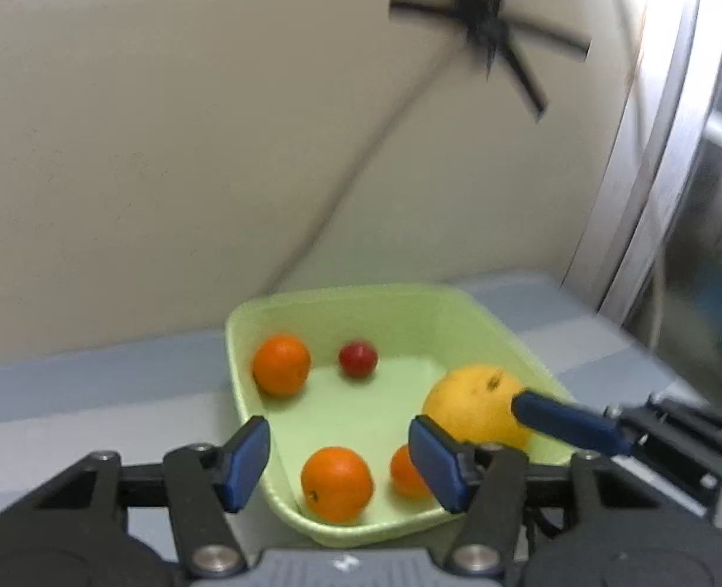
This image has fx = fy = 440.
Prompt: How far back is the point at (449,176) relative to the point at (13,410), as seen by the camera? [millimeters]
Response: Approx. 143 millimetres

Prompt: Do you think the point at (416,275) or the point at (270,312) is closer to the camera?
Response: The point at (270,312)

Prompt: Would the point at (536,234) be more than 200 millimetres from the camera in this shot? Yes or no?
Response: Yes

Prompt: I want to know how far the point at (569,151) is from the camera. [millimeters]
Response: Approx. 414 millimetres

Prompt: Measure the straight-line distance from the point at (416,275) to the point at (13,410). [millimeters]
Response: Approx. 350 millimetres

Prompt: Measure the point at (270,312) to the point at (536,234), straight line. [millimeters]
Response: Approx. 324 millimetres

Prompt: Please estimate how far the point at (569,151) lies from the point at (160,583). [millimeters]
Response: Approx. 484 millimetres

Prompt: Camera distance of the point at (160,583)? [millimeters]
Response: Approx. 48 millimetres

